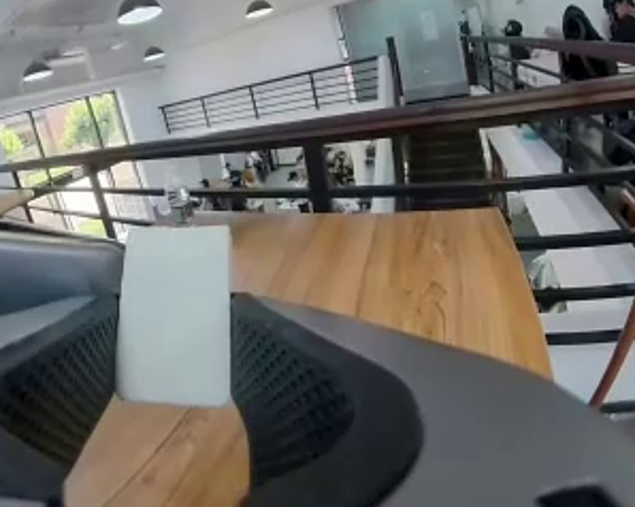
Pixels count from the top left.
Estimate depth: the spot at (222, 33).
around 16.5 ft
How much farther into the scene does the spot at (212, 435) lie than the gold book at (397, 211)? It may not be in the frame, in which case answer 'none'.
none
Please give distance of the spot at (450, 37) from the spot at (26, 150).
around 25.8 ft
